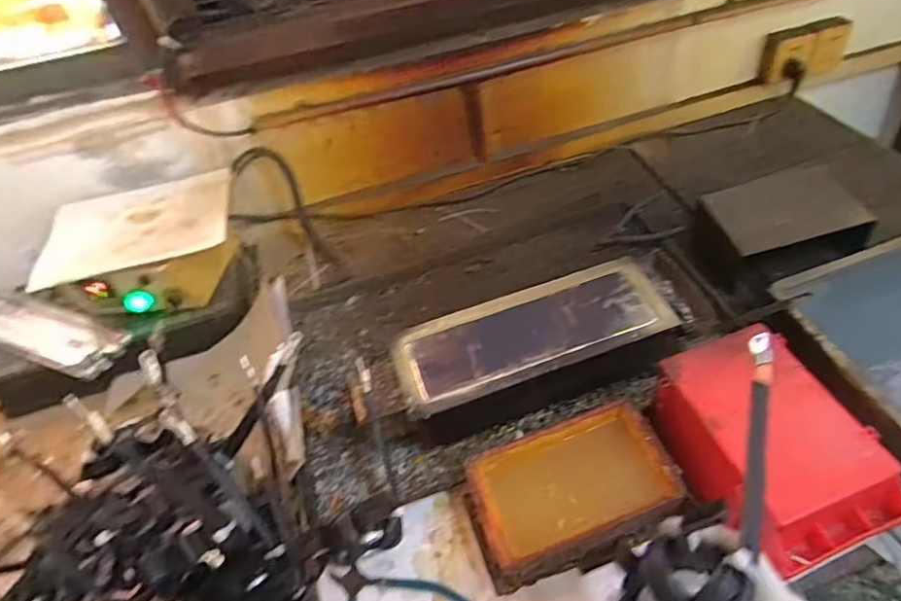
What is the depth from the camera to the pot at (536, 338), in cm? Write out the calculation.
Edges: (403, 401), (670, 303)
True size across the view ≈ 36.7 cm
Size in pixels = √((670 − 403)² + (401 − 303)²) = 284 px
Focal length ≈ 560 px
Depth = focal length × true size / size in pixels = 560 × 36.7 / 284 = 72.4 cm
